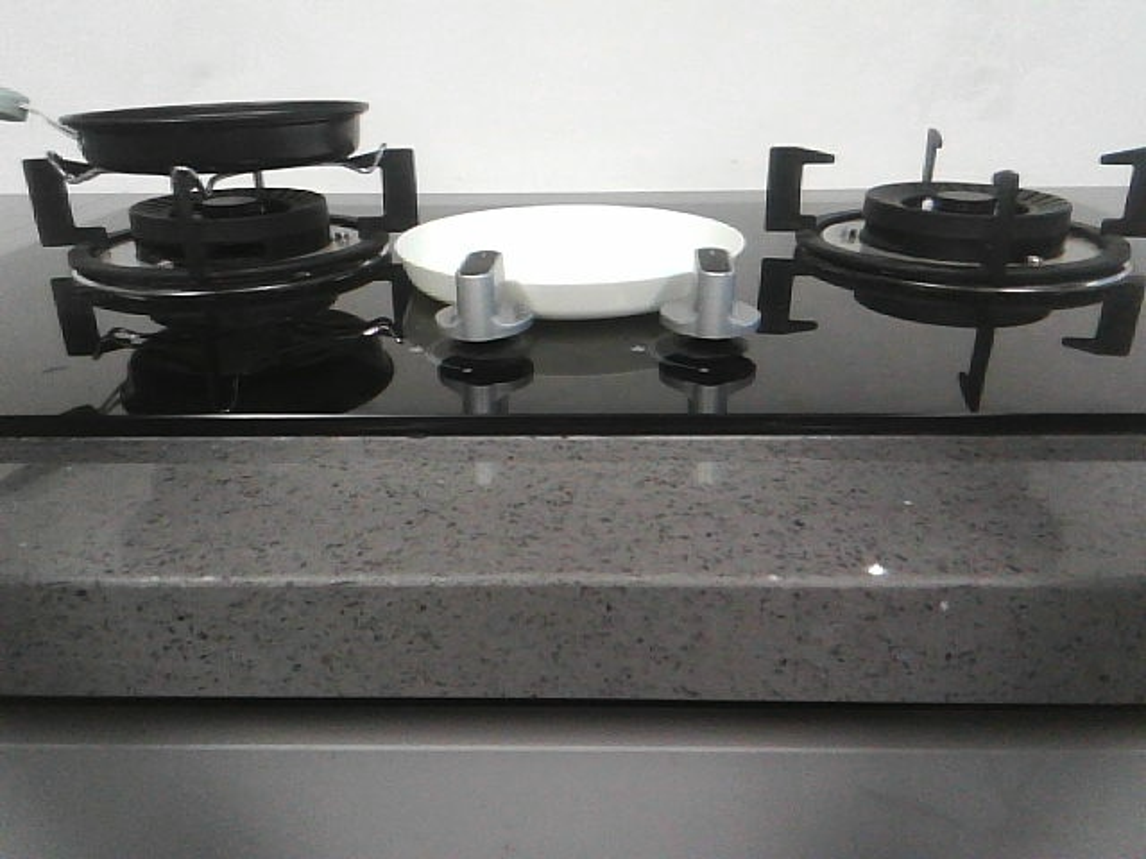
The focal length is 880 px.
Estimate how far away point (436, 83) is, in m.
0.755
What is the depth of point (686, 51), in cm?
74.1
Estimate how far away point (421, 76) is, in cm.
75.5
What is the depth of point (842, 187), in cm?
78.1
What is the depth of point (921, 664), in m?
0.239
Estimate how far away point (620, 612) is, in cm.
23.4
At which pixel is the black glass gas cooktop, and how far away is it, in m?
(858, 371), 0.844 m
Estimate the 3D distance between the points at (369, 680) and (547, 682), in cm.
4.9
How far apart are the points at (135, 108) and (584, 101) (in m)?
0.392
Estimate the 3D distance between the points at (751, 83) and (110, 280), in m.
0.535
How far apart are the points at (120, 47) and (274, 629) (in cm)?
71.1
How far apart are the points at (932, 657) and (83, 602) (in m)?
0.229
